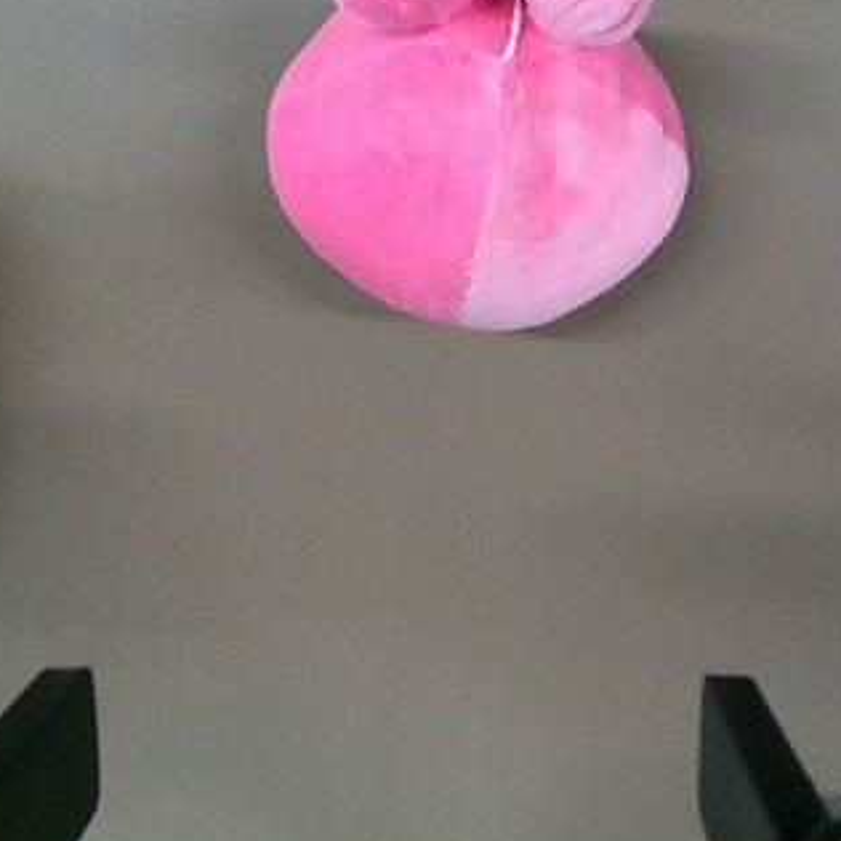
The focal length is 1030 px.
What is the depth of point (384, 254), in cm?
43.0
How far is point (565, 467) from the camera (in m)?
0.565
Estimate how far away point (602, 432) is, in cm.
56.0
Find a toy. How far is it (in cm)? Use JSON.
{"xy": [480, 161], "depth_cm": 39.2}
